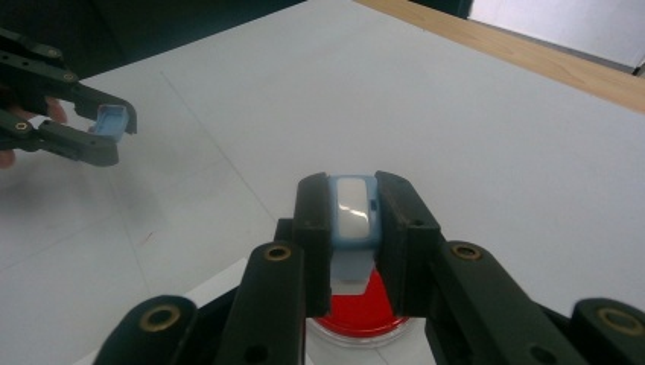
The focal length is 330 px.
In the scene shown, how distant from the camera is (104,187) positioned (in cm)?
27.5

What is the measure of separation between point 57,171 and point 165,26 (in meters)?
0.93

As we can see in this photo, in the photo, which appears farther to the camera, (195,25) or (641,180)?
(195,25)

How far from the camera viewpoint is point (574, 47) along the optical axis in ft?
4.44

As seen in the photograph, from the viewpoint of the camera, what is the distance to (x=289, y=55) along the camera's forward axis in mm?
399

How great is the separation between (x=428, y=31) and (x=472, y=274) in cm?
46.1

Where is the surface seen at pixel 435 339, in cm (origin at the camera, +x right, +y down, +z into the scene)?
(2.5, 3.5, 7.2)

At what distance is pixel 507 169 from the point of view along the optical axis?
0.25m

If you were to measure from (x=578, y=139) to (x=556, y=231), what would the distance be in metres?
0.10

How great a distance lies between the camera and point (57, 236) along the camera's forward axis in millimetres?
245

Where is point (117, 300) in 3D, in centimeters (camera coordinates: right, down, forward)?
(-12.8, 7.5, 20.7)

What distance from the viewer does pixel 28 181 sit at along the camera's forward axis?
28.9 cm

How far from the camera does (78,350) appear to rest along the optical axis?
188mm

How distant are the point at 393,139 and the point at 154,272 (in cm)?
20.9

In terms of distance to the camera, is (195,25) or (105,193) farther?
(195,25)

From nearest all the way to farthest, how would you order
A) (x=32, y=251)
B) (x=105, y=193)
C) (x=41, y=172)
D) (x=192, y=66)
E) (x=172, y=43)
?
(x=32, y=251) < (x=105, y=193) < (x=41, y=172) < (x=192, y=66) < (x=172, y=43)

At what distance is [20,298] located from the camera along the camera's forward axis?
0.21m

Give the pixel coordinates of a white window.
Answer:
(353, 207)
